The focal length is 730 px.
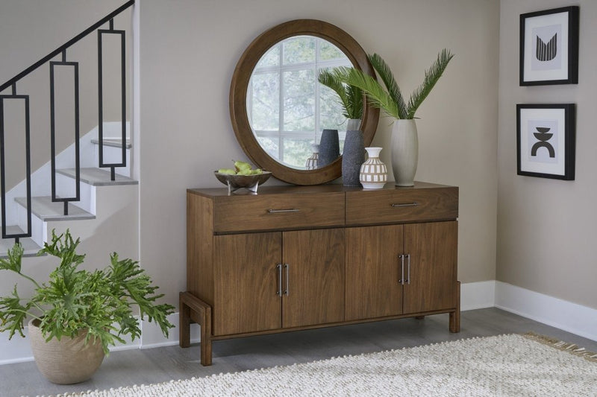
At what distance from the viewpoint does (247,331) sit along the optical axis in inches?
142

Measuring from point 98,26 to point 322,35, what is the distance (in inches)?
48.4

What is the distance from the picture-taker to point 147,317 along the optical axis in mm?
3863

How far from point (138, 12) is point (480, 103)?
224 cm

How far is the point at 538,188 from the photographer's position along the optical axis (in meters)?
4.45

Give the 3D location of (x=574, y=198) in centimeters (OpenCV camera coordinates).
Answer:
(160, 0, 420)

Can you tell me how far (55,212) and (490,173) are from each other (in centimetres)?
271

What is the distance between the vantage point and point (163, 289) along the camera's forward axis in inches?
153

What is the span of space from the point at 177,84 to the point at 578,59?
226cm

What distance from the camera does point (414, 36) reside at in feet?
14.6

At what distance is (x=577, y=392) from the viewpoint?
3.19m

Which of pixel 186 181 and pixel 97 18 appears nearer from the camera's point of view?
pixel 186 181

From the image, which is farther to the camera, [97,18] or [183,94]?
[97,18]

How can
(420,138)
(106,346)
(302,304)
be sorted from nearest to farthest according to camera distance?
(106,346) → (302,304) → (420,138)

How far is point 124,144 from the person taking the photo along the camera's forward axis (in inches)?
151

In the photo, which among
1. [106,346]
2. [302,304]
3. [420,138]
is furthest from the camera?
[420,138]

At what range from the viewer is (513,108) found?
4617 mm

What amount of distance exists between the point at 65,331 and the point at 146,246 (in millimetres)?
787

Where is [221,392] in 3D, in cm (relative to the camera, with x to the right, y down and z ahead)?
(-34, 84, 315)

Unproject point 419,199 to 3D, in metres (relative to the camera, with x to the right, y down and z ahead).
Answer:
(0.66, 0.01, 3.95)

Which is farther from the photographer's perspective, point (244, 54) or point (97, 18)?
point (97, 18)

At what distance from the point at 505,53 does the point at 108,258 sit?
277cm

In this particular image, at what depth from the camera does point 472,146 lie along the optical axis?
15.4 feet
